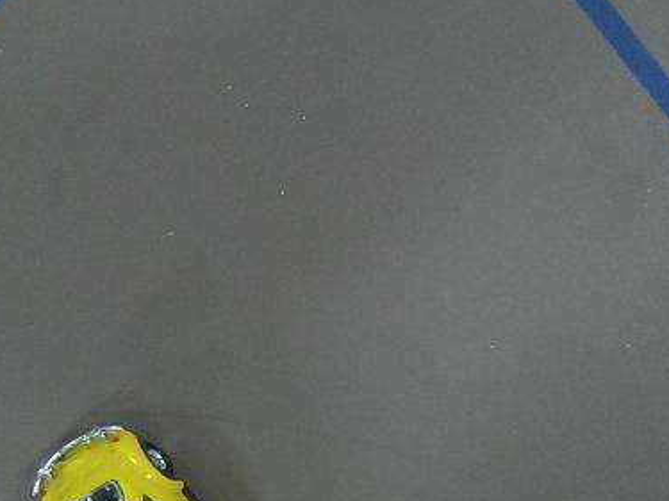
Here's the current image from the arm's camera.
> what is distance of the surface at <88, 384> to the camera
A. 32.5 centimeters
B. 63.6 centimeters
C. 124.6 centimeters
A. 32.5 centimeters
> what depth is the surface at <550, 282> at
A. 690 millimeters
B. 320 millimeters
B. 320 millimeters
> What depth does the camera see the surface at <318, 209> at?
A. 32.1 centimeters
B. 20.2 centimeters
A. 32.1 centimeters
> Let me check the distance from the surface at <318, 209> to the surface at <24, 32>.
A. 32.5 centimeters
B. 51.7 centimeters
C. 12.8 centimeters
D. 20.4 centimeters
C. 12.8 centimeters
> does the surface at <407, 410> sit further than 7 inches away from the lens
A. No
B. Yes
B. Yes
